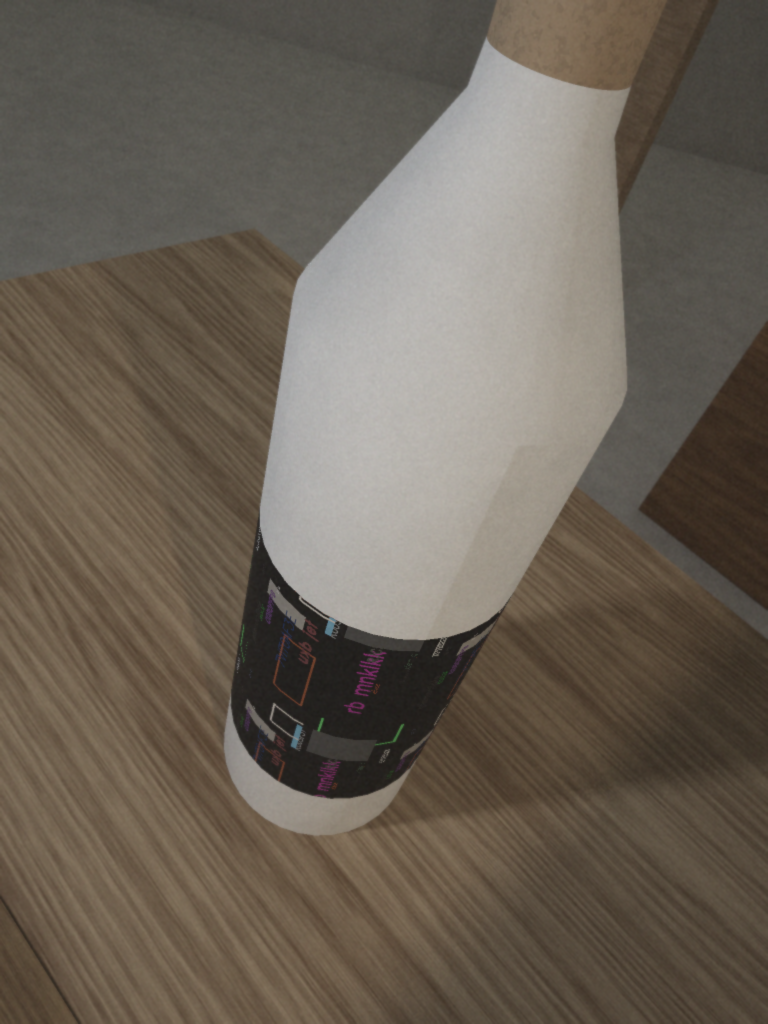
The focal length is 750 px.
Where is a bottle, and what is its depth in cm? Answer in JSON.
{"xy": [434, 414], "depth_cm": 16.1}
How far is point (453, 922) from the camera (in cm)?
31.6
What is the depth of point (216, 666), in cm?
37.1
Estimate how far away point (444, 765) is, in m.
0.36
